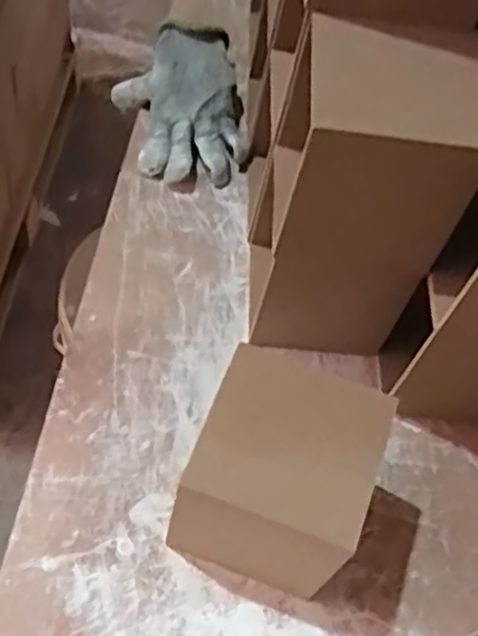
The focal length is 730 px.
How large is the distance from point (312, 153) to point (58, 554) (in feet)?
1.012

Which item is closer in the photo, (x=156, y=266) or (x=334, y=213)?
(x=334, y=213)

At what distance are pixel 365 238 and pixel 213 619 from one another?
0.279 m

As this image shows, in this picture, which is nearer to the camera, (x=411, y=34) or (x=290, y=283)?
(x=411, y=34)

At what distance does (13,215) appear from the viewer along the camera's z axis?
138.4cm

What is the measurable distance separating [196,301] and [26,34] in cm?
99.4

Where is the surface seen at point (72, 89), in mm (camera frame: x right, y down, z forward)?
(-375, -497, 1708)

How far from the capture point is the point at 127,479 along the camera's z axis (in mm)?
526

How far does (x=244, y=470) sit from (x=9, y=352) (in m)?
1.196

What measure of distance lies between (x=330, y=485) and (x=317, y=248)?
0.598 feet

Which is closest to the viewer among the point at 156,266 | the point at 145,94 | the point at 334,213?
the point at 334,213

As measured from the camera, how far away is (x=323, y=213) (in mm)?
510

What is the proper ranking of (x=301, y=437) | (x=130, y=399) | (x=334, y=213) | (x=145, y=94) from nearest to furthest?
(x=301, y=437) → (x=334, y=213) → (x=130, y=399) → (x=145, y=94)

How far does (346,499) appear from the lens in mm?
422

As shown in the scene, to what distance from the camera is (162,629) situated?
0.464m

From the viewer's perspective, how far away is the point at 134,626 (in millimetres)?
463

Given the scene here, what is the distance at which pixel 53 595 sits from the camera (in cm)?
46.5

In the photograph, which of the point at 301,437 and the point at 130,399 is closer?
the point at 301,437

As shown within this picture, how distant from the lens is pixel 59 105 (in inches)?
63.87

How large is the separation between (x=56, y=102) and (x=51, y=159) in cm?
11.4

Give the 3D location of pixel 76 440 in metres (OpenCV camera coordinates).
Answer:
(-0.123, 0.093, 0.537)

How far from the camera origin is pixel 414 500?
557mm

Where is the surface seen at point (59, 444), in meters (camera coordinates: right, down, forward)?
(-0.135, 0.095, 0.532)
